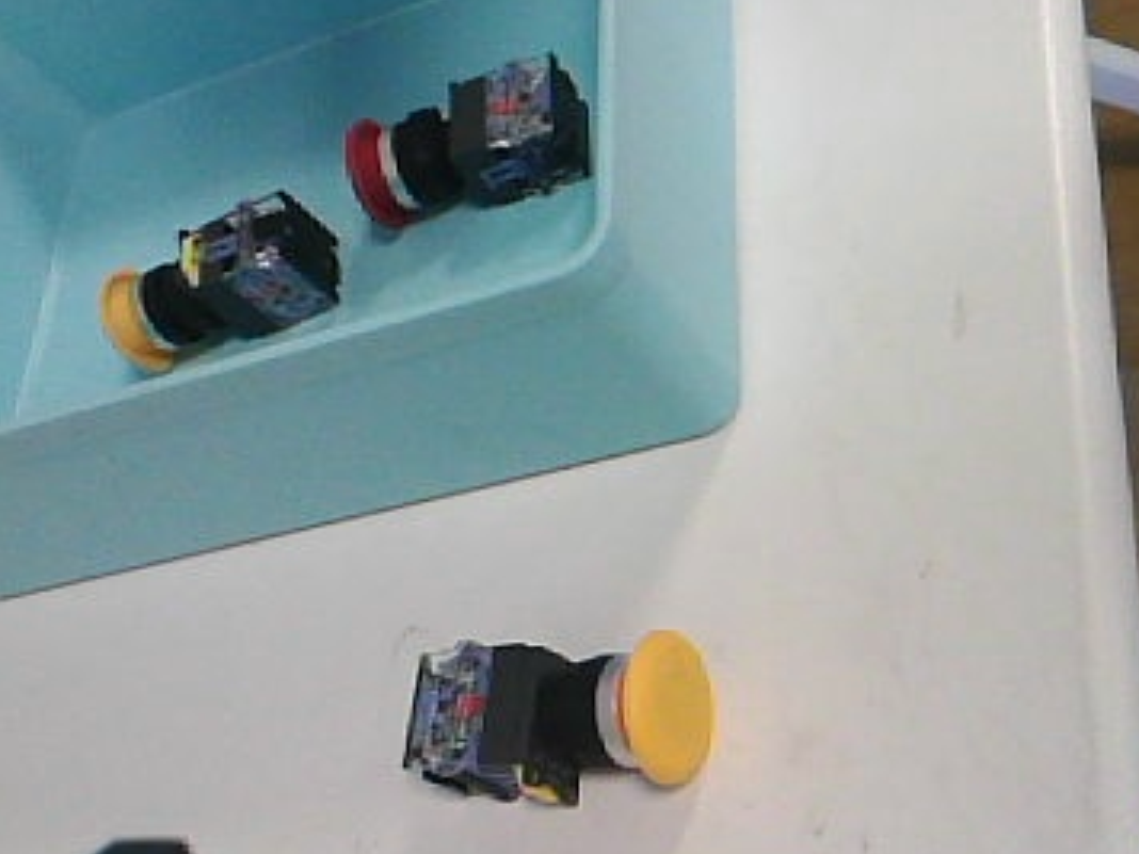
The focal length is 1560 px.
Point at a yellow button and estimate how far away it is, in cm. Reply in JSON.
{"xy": [663, 698], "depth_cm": 39.4}
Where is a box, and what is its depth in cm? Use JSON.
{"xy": [145, 46], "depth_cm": 63.2}
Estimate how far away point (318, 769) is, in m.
0.460
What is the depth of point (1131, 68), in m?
1.250
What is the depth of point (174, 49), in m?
0.634
